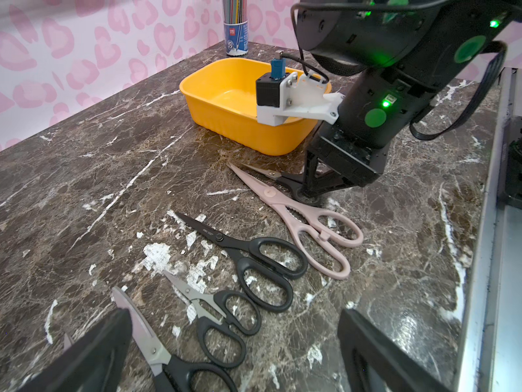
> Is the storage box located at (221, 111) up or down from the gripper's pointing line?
up
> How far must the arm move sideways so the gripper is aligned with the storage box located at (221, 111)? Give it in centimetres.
left by 1.8 centimetres
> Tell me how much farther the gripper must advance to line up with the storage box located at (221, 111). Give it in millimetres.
roughly 296 millimetres
